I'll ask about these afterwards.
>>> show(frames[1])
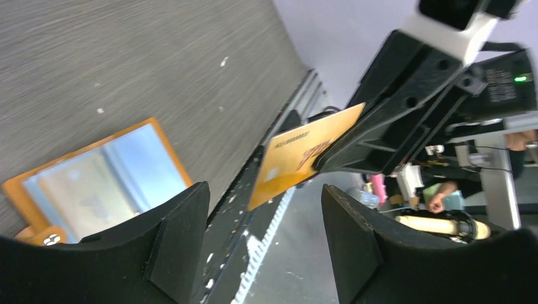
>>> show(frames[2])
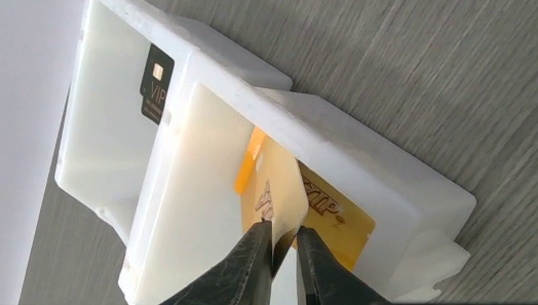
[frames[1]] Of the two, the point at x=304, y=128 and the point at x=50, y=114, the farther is the point at x=50, y=114.
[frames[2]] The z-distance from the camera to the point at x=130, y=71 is 297 millimetres.
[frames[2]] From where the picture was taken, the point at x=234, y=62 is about 241 millimetres away.
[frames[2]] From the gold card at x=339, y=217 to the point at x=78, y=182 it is 209 millimetres.
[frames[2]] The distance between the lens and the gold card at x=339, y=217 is 182 millimetres.
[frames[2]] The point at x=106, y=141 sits 311 millimetres from the camera.
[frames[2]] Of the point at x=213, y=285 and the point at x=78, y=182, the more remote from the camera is the point at x=78, y=182.
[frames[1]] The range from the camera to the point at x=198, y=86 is 416 millimetres.
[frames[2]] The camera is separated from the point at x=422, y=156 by 198 millimetres.
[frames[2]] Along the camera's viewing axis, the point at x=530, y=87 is 166 millimetres out.
